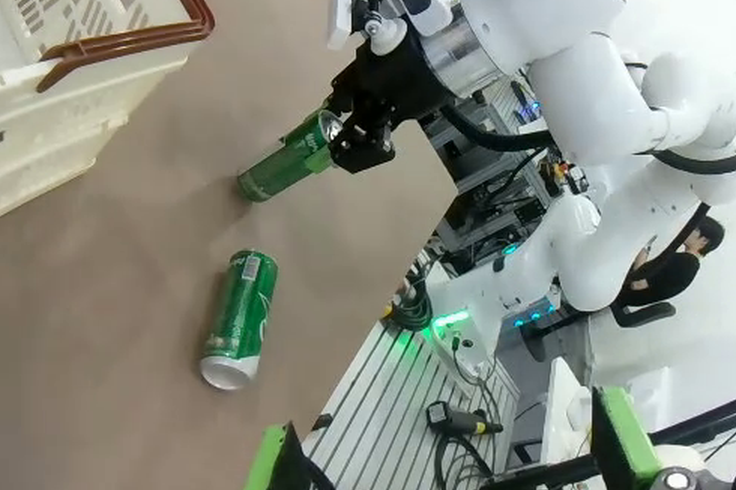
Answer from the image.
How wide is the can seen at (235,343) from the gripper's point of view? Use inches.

The can seen at (235,343): about 1.9 inches.

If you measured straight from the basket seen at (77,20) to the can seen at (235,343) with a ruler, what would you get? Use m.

I'd say 0.341 meters.

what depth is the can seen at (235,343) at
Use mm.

About 497 millimeters.

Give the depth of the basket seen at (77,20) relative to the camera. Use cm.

The basket seen at (77,20) sits about 39.1 centimeters away.

